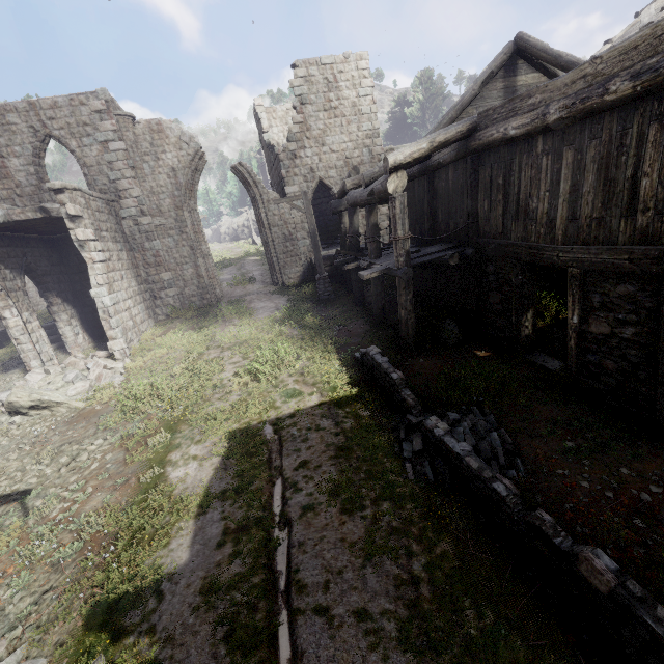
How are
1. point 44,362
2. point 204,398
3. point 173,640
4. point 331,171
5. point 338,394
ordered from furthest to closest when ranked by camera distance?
point 331,171 > point 44,362 > point 204,398 > point 338,394 > point 173,640

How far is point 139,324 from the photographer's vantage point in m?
15.1

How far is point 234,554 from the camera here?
454 centimetres

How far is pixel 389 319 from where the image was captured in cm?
1197

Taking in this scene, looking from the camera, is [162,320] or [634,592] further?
[162,320]

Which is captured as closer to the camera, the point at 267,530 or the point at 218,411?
the point at 267,530

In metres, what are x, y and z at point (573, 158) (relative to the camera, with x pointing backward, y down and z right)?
(-5.86, -3.06, 4.25)

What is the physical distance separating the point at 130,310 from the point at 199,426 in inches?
371

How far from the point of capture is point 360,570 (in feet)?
13.4

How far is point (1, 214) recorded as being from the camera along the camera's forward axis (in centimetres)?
1095

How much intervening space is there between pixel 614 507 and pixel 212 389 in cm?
865

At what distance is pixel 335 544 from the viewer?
14.6 ft

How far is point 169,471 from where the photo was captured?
6512mm

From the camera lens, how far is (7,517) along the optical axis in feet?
20.5

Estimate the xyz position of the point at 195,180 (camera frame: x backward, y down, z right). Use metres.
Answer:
(-17.25, -7.90, -7.09)

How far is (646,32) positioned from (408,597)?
25.6 feet

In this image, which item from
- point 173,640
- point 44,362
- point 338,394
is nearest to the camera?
point 173,640

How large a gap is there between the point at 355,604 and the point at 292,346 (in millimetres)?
7813

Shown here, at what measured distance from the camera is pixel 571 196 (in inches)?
237

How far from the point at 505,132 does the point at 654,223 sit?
3.60 m

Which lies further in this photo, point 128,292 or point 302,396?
point 128,292

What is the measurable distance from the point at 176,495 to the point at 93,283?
33.8 feet

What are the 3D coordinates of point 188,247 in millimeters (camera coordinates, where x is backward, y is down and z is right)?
(-17766, -4525, -7689)
